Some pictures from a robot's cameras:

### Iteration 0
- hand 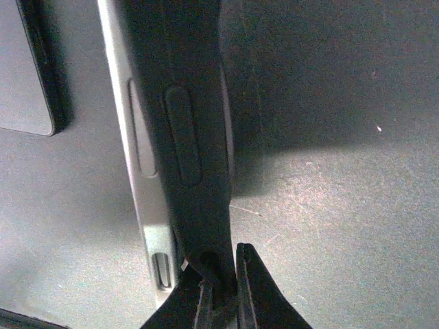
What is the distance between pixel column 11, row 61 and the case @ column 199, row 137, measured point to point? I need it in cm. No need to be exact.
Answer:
15 centimeters
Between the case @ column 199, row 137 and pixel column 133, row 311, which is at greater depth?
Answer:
pixel column 133, row 311
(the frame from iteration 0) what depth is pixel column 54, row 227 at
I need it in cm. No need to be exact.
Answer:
21 centimeters

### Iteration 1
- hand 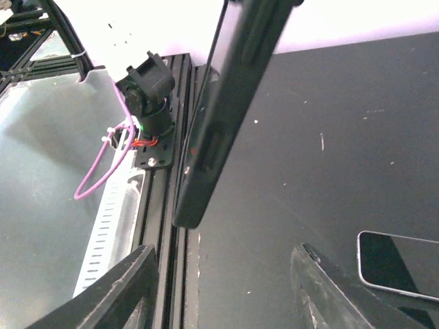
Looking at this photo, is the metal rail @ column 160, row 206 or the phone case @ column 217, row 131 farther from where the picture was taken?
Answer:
the metal rail
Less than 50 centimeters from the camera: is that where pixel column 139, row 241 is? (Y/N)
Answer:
Y
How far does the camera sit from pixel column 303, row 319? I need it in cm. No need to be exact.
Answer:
8 centimeters
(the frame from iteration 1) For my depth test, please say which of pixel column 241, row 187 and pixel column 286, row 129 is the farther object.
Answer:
pixel column 286, row 129
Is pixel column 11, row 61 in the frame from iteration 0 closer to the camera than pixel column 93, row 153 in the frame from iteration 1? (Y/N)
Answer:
Y
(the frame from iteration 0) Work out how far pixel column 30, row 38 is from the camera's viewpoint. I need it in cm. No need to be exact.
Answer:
14 centimeters
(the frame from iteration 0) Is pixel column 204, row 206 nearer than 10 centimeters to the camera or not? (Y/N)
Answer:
Y
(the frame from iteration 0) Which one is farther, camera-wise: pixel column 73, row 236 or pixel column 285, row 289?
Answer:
pixel column 73, row 236
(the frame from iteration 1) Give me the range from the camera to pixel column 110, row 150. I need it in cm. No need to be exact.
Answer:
53 centimeters
